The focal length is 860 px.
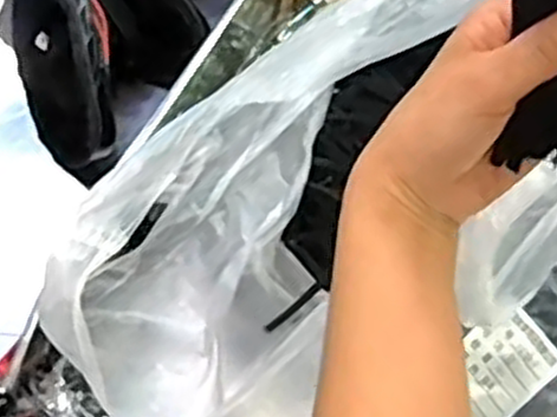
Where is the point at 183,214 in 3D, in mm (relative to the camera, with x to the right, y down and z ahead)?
(-65, 4, 590)

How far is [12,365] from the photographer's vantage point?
0.654 meters

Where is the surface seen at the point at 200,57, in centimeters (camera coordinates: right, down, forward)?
(-7.7, -14.9, 83.6)

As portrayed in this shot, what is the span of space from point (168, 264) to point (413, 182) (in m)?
0.265

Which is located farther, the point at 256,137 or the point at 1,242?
the point at 1,242

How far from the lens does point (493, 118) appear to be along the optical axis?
1.080 feet

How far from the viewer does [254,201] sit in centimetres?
59.4

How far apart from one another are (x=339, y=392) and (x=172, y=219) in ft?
0.901

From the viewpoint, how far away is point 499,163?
0.364m

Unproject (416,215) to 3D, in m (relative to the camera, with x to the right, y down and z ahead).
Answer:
(0.058, 0.003, 0.357)

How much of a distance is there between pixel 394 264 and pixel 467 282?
11.3 cm

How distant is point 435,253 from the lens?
0.362m

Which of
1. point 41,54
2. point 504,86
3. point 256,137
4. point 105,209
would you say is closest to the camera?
point 504,86

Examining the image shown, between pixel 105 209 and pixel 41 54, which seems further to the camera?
pixel 41 54

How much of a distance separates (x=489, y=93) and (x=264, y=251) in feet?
0.961

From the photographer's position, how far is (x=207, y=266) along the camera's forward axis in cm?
58.9

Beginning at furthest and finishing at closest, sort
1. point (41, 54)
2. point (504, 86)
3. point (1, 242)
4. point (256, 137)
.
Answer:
point (41, 54) → point (1, 242) → point (256, 137) → point (504, 86)

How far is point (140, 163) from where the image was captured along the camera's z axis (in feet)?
1.791

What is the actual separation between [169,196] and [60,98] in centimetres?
31.4

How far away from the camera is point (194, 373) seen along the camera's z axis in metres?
0.564

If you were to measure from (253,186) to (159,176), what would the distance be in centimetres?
8.1

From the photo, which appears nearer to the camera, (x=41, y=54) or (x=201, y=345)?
(x=201, y=345)

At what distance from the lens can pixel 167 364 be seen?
0.560m
